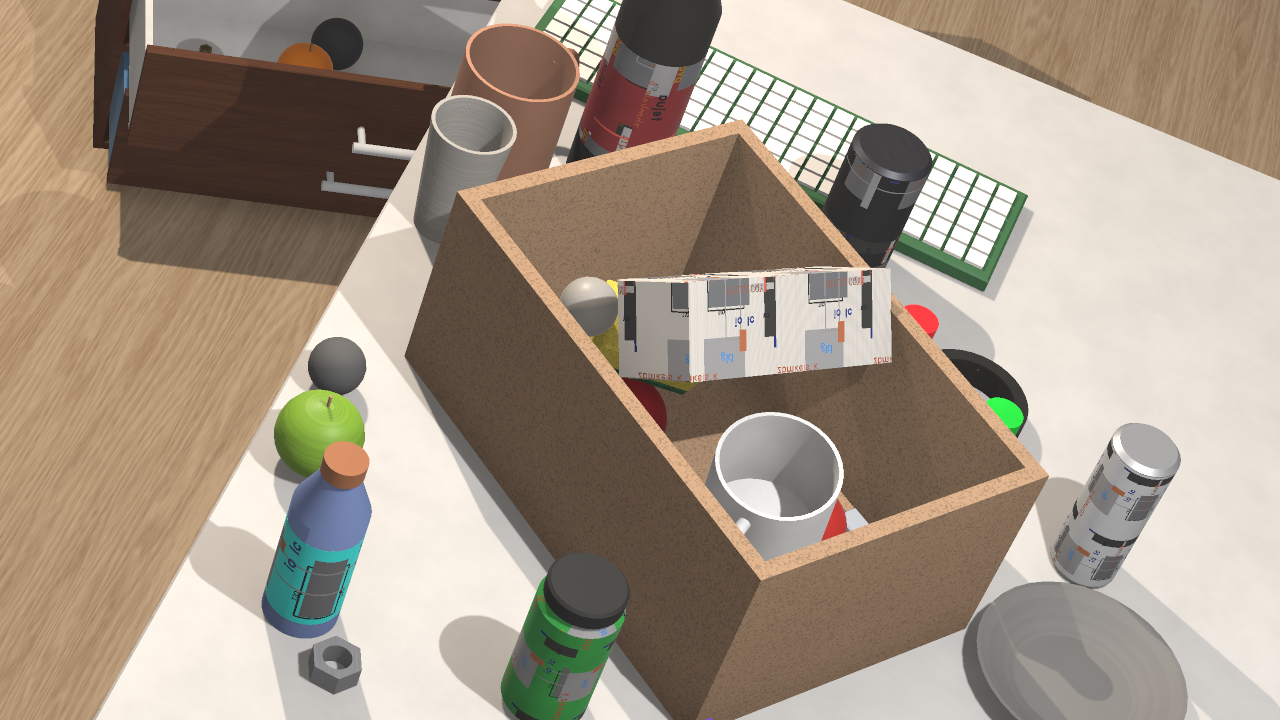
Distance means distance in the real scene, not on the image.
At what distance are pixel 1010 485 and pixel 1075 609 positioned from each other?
0.197 m

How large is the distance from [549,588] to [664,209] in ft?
1.388

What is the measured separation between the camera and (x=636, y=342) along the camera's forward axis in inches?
82.95

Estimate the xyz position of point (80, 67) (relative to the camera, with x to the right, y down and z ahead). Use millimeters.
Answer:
(-632, -331, 3481)

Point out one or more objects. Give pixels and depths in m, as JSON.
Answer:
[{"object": "plate", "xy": [1077, 657], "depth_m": 2.260}, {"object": "can", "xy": [877, 189], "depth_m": 2.415}]

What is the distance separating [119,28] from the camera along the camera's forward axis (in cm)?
327.8

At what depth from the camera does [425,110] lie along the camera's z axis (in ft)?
10.485

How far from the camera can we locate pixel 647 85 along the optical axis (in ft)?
7.829

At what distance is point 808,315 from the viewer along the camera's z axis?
2.154 metres

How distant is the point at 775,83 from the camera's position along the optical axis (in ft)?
8.582

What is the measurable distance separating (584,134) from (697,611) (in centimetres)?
52.9

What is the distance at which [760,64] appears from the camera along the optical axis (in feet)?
8.716

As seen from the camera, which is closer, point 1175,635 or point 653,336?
point 653,336

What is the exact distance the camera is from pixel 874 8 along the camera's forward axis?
3.981 metres

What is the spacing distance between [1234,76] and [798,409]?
193.6 centimetres

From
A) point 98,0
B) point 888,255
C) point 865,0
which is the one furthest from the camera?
point 865,0

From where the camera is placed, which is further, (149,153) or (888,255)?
(149,153)

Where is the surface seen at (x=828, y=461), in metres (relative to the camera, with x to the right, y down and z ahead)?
(0.132, 0.071, 2.150)
